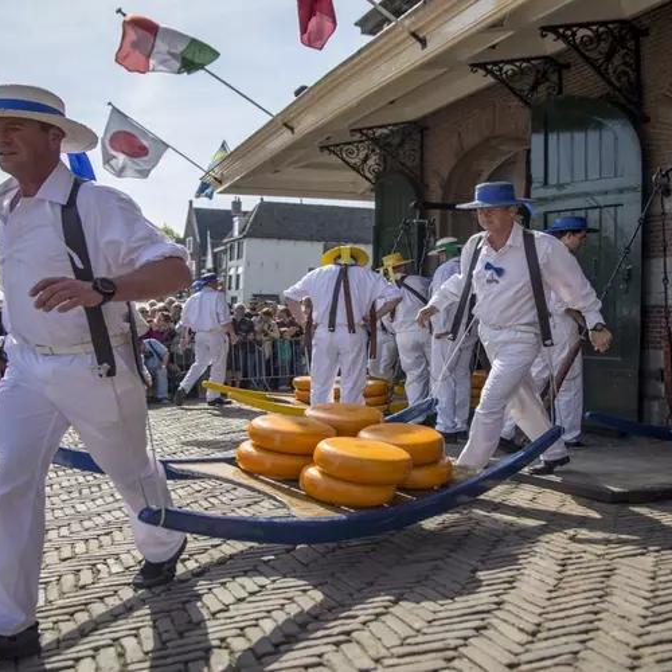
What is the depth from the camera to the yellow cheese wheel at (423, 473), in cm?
465.2
